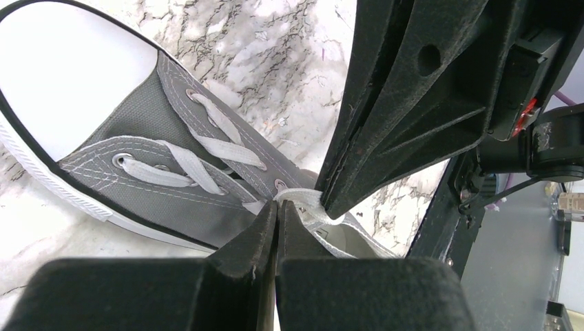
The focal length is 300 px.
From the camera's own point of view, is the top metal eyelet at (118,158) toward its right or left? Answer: Left
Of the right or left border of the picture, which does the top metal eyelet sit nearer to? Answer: Left
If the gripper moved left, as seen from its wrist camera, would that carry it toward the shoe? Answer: Yes
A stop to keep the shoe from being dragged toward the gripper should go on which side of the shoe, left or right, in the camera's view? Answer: Right
